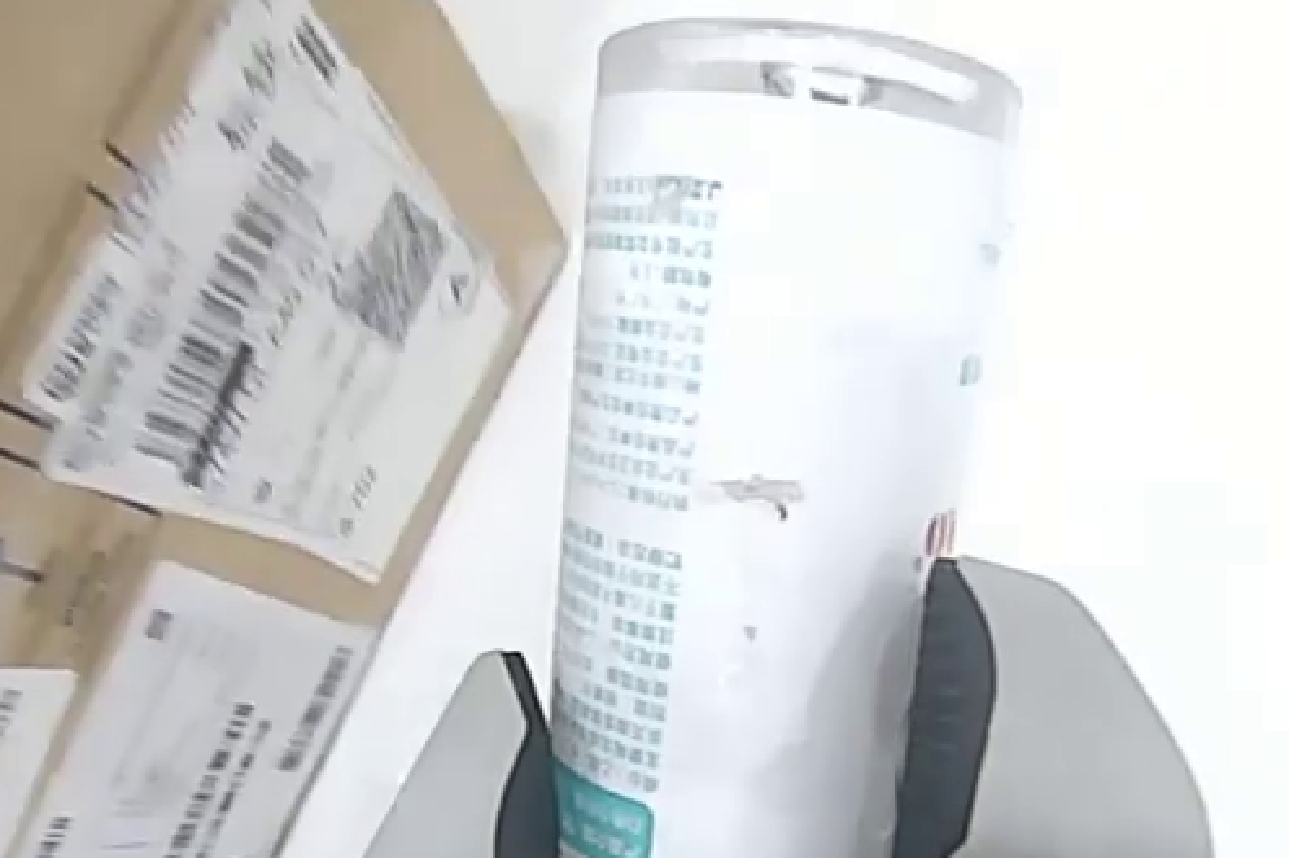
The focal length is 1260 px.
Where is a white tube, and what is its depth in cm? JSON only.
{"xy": [794, 211], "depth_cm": 10.1}
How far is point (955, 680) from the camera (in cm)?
11.2
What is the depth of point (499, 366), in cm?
31.2
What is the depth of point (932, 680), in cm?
11.4
